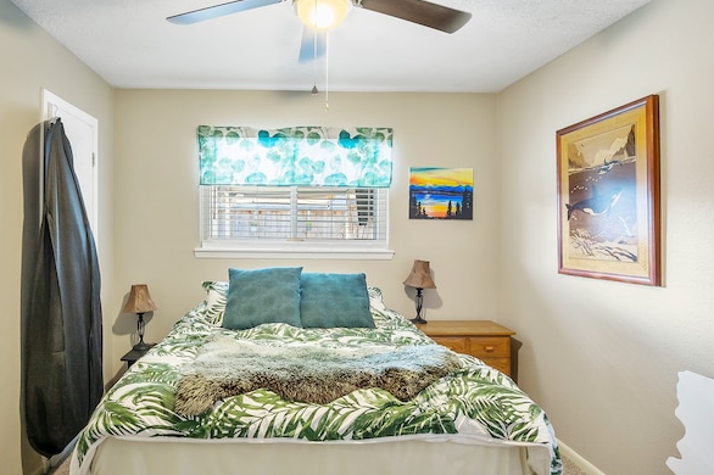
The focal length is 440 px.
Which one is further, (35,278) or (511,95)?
(511,95)

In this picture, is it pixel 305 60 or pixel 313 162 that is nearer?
pixel 305 60

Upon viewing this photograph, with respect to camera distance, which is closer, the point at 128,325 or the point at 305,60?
the point at 305,60

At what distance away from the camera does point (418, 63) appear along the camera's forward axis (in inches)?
118

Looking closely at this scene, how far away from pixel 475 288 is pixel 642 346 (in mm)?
1535

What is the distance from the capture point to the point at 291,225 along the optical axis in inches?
143

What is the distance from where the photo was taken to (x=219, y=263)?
352 cm

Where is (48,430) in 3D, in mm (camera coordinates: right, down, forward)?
(-1594, 997, 2280)

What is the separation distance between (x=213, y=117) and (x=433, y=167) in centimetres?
182

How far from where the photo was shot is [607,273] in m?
2.42

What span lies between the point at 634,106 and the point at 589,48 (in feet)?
1.87

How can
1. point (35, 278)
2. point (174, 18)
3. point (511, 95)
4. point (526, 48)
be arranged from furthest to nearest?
point (511, 95) > point (526, 48) > point (35, 278) > point (174, 18)

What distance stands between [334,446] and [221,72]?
8.67 feet

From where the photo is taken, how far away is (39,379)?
2.27 m

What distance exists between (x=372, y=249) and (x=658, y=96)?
7.06 feet

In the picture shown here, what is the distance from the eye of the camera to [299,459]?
5.25 feet

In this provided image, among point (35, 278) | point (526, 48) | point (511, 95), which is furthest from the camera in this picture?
point (511, 95)

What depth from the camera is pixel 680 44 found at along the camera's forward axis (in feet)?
6.51

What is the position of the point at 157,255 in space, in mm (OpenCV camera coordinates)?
(-1576, 140, 3493)

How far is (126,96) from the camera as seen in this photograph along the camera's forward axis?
3.49m

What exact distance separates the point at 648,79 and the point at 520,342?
6.38ft

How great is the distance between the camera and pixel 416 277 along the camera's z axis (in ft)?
11.3

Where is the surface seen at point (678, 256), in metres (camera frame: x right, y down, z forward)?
(1.46, 0.09, 2.00)
